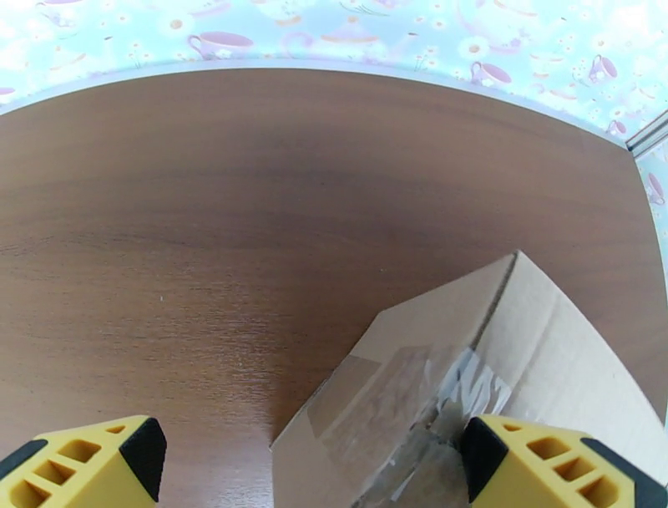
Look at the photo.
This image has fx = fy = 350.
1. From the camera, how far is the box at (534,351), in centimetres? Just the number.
9.4
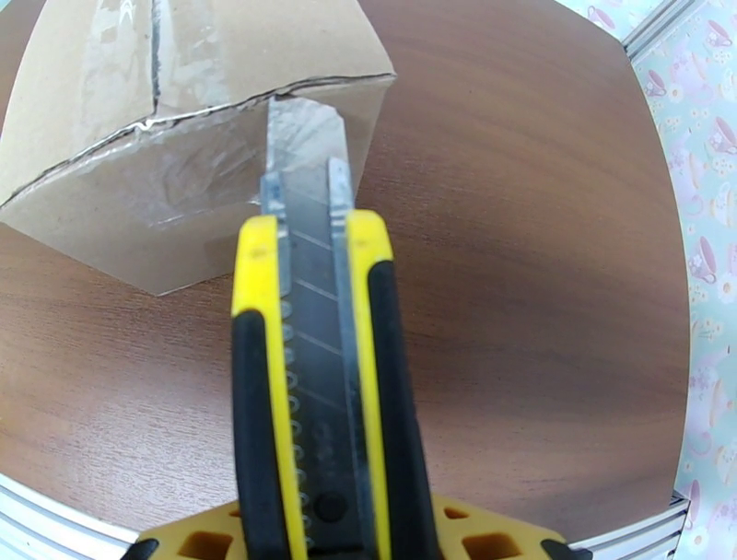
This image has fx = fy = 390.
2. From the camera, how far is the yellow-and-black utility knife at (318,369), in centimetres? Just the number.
6.7
